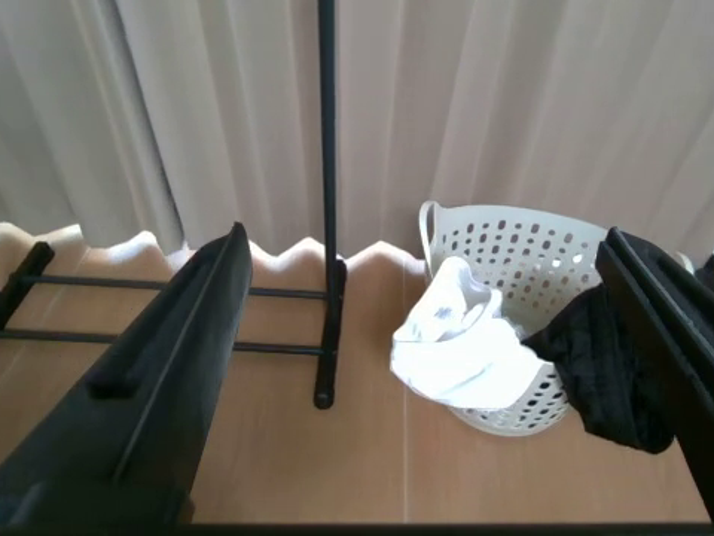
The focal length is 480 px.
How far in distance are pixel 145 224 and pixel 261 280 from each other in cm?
34.0

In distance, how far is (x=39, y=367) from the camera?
106.8cm

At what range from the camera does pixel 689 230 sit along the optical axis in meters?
1.198

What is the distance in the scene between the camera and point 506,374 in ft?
2.322

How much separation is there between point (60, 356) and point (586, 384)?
105.9cm

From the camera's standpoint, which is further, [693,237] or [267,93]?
[693,237]

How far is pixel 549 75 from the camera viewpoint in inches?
36.53

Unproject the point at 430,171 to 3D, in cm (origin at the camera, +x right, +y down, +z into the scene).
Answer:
(17.4, -22.3, 111.6)

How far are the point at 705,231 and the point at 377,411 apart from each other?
3.201 ft

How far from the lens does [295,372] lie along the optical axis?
1072mm

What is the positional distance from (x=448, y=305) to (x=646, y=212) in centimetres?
74.1

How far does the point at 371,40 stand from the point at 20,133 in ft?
2.652

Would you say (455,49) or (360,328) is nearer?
(455,49)

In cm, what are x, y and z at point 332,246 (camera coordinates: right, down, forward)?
(-4.5, -4.2, 95.9)

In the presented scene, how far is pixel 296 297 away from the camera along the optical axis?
1214mm

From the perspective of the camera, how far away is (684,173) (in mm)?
1076

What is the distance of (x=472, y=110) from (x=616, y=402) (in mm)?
640

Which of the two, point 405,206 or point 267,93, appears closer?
point 267,93

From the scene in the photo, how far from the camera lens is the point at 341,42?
89.6 centimetres

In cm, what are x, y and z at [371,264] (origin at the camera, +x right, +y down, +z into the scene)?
(4.3, -1.0, 132.0)

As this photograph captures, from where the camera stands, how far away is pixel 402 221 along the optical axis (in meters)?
1.256
